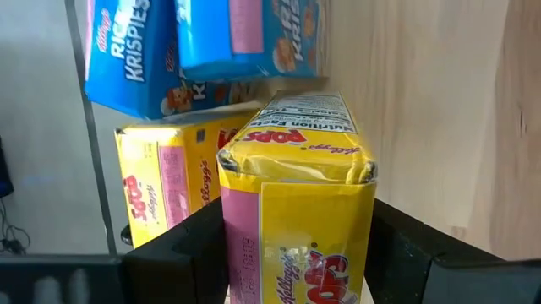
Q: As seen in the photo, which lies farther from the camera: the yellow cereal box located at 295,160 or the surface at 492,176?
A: The surface at 492,176 is the more distant one.
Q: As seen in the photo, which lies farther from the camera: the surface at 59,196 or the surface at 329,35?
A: The surface at 59,196 is the more distant one.
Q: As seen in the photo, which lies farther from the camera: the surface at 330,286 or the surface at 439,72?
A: The surface at 439,72 is the more distant one.
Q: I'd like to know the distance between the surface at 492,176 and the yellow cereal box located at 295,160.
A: Around 235 mm.
